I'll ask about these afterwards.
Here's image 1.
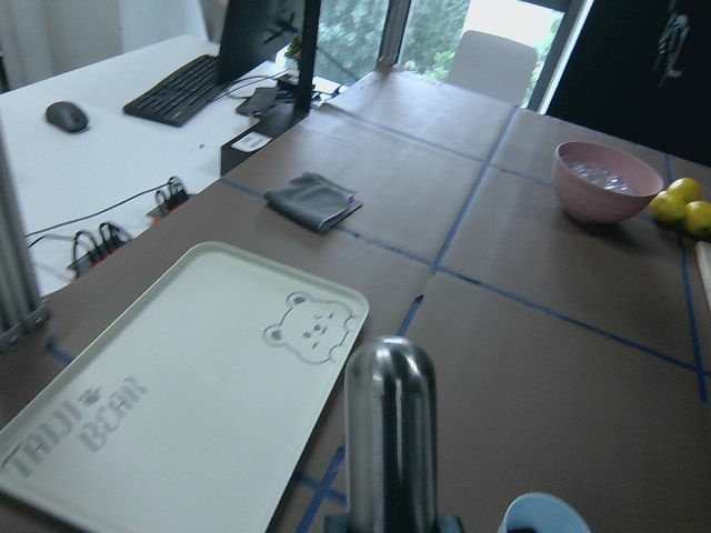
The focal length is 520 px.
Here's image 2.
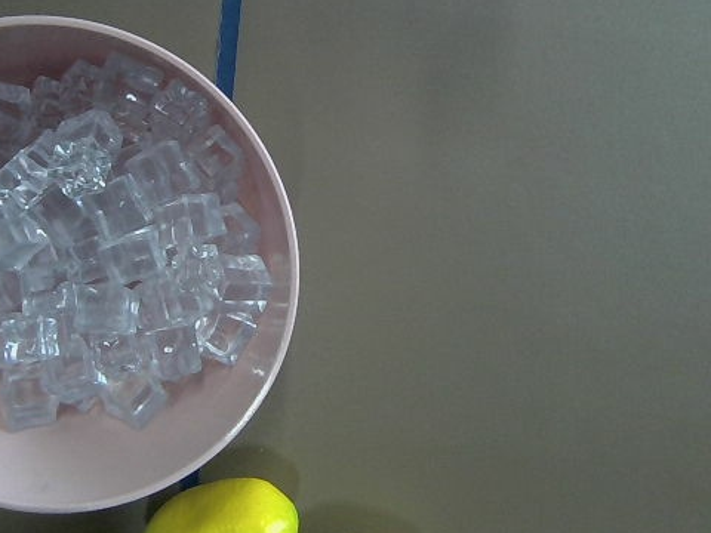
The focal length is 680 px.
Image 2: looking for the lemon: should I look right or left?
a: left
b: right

a

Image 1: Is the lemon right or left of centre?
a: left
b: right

b

